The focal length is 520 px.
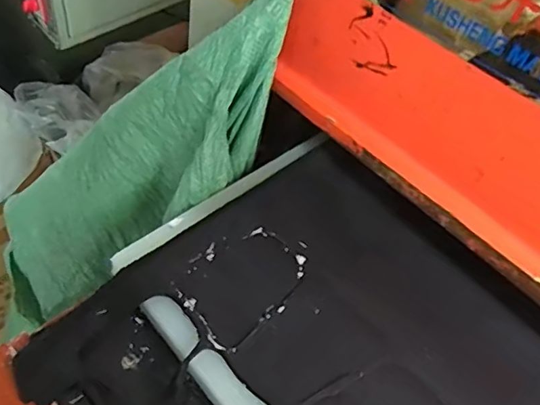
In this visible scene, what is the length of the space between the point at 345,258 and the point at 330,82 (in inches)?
8.32

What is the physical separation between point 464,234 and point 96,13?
2.785 feet

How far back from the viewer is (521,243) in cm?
57.0

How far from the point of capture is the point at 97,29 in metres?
1.092

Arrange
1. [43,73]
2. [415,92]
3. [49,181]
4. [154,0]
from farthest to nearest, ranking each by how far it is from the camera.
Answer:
1. [43,73]
2. [154,0]
3. [49,181]
4. [415,92]

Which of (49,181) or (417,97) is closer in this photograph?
(417,97)

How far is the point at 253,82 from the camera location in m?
0.656

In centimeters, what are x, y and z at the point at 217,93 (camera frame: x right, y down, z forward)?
(-6.3, -12.8, 61.1)

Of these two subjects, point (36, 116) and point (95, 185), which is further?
point (36, 116)

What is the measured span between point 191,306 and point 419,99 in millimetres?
325

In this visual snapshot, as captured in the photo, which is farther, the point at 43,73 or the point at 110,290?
the point at 43,73

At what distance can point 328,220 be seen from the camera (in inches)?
24.80

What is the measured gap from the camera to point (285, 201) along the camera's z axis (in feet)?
2.099

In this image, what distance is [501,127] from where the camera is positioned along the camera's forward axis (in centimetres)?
54.5

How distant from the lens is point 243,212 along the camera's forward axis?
0.625 metres

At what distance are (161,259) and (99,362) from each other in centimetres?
13.0

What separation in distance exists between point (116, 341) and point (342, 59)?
1.347 ft

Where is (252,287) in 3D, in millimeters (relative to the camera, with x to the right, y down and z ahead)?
(-21, 93, 571)

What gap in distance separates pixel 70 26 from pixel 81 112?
250 millimetres

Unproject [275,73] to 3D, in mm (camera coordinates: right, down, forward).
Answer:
(3, -162, 674)

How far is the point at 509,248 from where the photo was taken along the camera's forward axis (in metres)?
0.578

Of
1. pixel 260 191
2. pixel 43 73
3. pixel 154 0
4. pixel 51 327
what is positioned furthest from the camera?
pixel 43 73

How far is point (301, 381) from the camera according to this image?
0.517 meters
